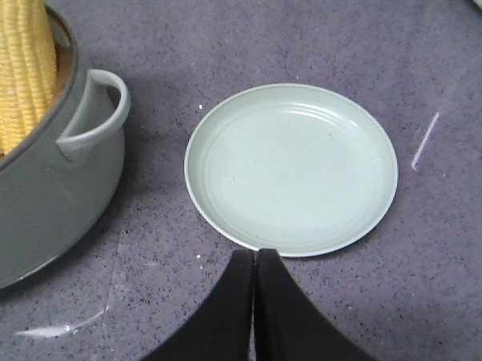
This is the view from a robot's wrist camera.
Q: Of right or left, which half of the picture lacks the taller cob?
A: Right
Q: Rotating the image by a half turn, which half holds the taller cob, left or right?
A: Right
